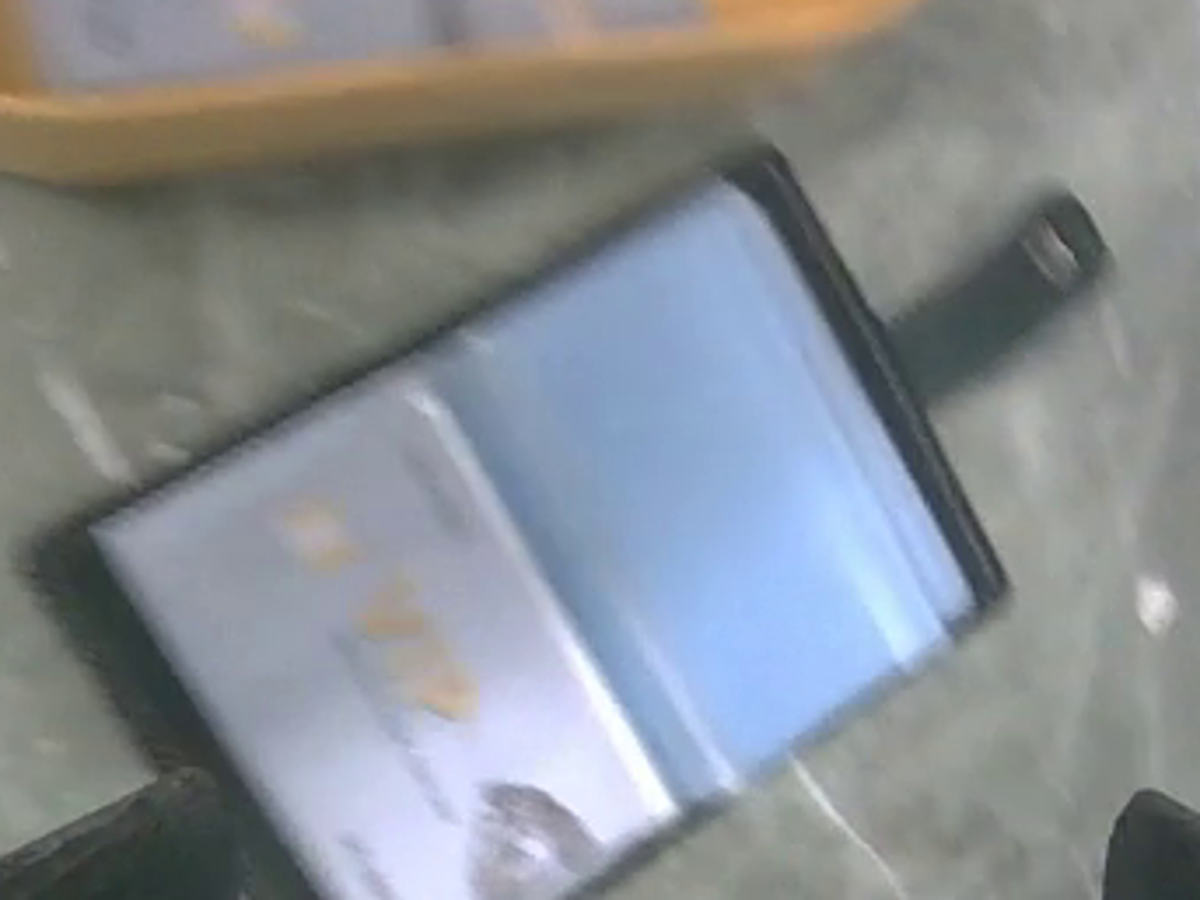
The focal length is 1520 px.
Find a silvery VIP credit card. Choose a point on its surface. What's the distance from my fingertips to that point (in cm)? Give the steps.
Where the fingertips would meet: at (665, 807), depth ≈ 14.9 cm
Silvery VIP credit card: at (323, 565), depth ≈ 25.7 cm
Ahead = object depth - fingertip depth = 25.7 - 14.9 = 10.8 cm
Right of the fingertips ≈ -6.3 cm
Down from the fingertips ≈ -2.8 cm
Total distance = √(ahead² + right² + down²) = √(10.8² + (-6.3)² + (-2.8)²) = 12.8 cm
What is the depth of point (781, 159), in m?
0.297
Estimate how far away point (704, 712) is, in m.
0.280
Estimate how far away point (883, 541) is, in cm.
29.4
